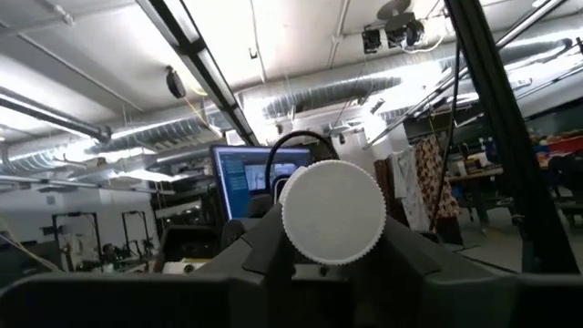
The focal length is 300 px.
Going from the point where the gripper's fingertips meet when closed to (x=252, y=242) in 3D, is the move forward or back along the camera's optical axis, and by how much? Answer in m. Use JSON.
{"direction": "back", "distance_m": 0.037}

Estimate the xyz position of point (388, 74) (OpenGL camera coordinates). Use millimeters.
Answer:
(1327, 1300, -4123)

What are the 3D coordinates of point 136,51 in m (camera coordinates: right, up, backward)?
(-1.635, 1.198, -3.032)

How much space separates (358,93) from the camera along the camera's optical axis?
438.5cm

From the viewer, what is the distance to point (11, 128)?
381.7cm

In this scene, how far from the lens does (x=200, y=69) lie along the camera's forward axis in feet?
7.496

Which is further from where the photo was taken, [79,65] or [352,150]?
[352,150]

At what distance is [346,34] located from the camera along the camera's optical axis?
3509mm

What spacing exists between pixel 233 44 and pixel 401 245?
344.7cm

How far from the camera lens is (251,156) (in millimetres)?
1263

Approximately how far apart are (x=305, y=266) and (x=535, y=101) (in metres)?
6.346

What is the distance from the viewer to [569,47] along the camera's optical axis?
4030 mm

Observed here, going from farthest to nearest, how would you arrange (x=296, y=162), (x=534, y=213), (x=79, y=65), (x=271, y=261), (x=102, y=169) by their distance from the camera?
1. (x=102, y=169)
2. (x=79, y=65)
3. (x=296, y=162)
4. (x=534, y=213)
5. (x=271, y=261)

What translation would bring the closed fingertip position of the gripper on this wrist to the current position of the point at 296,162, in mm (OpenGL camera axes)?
(4, 41, -1404)

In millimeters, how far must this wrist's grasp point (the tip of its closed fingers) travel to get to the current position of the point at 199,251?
122

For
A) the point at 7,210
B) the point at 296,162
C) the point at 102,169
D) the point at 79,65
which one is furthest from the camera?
the point at 102,169

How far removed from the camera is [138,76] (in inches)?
135.66

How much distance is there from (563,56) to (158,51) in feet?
18.901

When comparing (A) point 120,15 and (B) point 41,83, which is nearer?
(A) point 120,15

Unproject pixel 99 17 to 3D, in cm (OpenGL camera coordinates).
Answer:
(-169.3, 130.2, -254.4)

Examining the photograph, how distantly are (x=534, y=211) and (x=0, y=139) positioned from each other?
5.622 meters

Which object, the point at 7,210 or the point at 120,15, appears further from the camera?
the point at 7,210

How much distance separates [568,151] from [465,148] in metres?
1.882

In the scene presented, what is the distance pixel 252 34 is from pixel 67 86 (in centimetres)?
215.1

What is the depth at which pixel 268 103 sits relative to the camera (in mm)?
4103

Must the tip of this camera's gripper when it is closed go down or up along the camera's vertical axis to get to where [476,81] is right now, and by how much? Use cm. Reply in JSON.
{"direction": "up", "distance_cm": 14.8}

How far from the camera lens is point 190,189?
17.851ft
